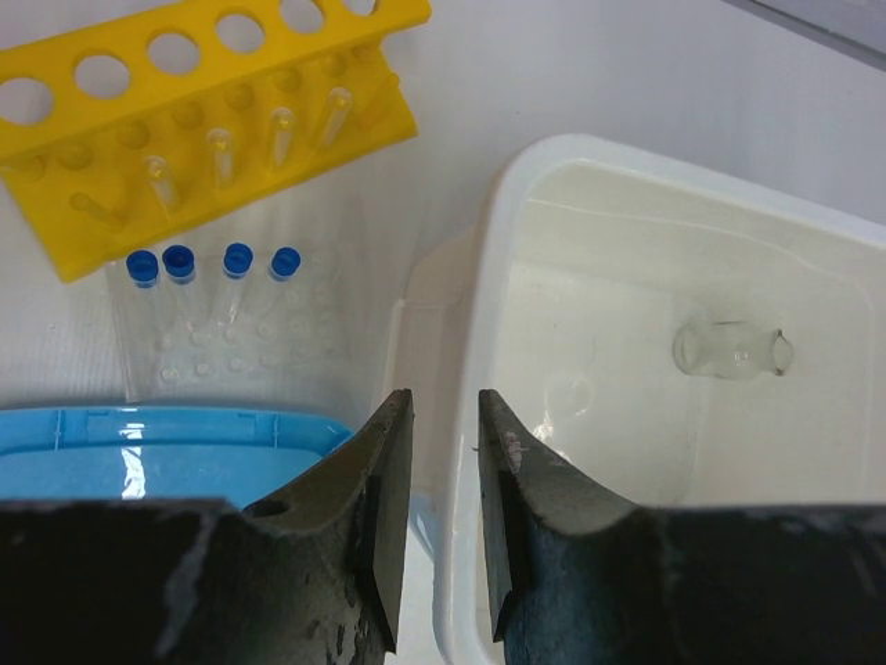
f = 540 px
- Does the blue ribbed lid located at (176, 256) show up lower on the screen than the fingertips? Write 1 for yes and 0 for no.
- 0.
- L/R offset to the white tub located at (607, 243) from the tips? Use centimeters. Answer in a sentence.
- The TCP must translate sideways to align with the white tub located at (607, 243), by 10.1 centimeters right.
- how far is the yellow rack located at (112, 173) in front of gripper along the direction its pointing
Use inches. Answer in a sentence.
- Depth-wise, along the approach, the yellow rack located at (112, 173) lies in front of the fingers by 7.1 inches.
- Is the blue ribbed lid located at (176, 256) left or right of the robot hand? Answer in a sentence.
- The blue ribbed lid located at (176, 256) lies to the gripper's left.
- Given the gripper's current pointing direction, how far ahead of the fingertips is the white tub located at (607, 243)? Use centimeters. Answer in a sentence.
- The along-axis distance from the fingertips to the white tub located at (607, 243) works out to 17.5 centimeters.
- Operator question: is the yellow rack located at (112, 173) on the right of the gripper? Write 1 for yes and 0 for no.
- 0
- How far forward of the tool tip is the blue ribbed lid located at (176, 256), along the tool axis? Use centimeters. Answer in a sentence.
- Measured along the approach axis, the fingertips are short of the blue ribbed lid located at (176, 256) by 11.0 centimeters.
